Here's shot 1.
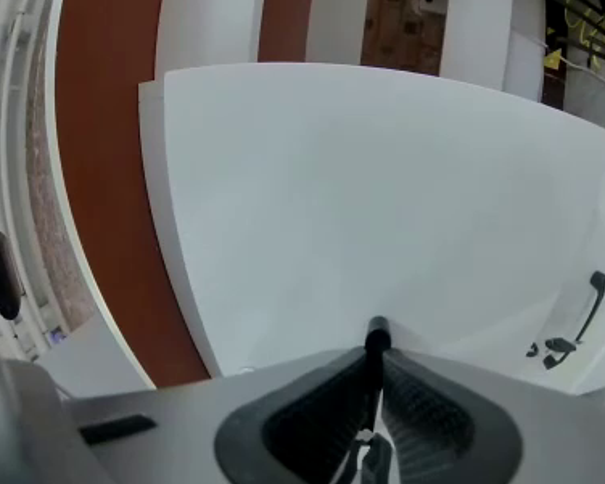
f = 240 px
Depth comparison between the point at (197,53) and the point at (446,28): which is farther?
point at (446,28)

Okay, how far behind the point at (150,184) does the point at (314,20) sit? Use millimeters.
258

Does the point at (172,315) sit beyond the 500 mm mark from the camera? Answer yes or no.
no

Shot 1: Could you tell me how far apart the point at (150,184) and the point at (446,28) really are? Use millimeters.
594

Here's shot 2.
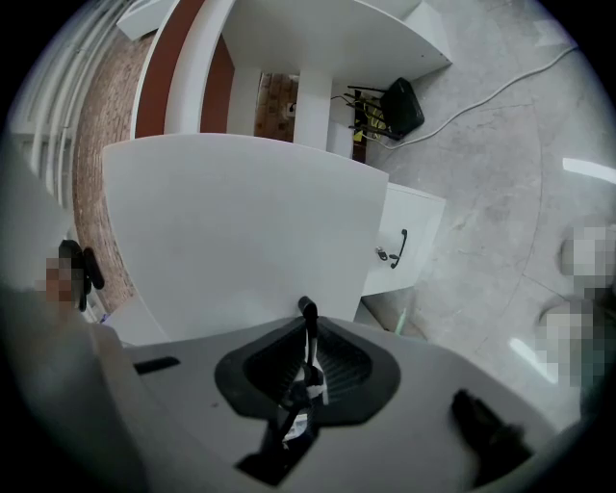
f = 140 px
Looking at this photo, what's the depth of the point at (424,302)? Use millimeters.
415

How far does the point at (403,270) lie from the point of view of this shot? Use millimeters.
409

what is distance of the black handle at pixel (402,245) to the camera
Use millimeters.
339

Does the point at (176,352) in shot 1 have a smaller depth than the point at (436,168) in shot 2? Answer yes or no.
yes

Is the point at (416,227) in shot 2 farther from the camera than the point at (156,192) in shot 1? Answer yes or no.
yes

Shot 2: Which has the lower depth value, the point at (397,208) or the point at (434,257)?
point at (397,208)

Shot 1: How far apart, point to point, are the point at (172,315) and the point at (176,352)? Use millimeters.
36

